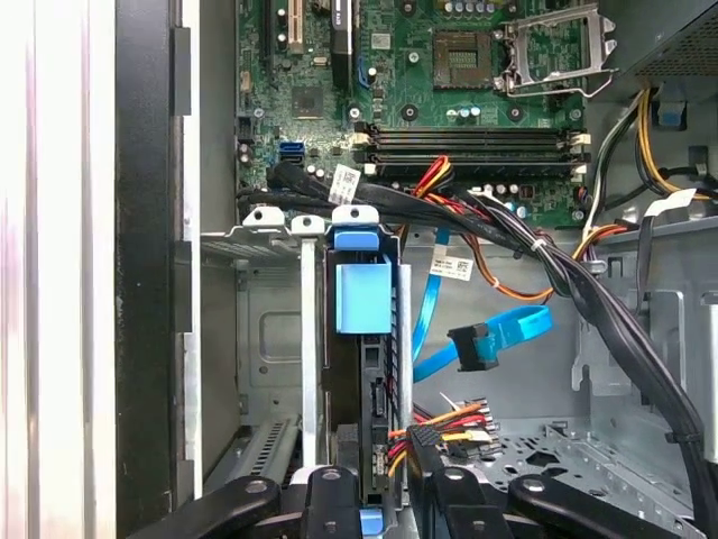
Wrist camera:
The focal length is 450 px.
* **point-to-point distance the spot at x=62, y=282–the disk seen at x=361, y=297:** 262 mm
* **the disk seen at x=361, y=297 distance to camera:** 167 mm
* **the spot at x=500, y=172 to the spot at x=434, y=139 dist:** 49 mm
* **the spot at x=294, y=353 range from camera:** 318 mm
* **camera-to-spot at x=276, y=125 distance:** 306 mm
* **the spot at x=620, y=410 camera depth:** 283 mm
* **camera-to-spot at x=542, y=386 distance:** 326 mm
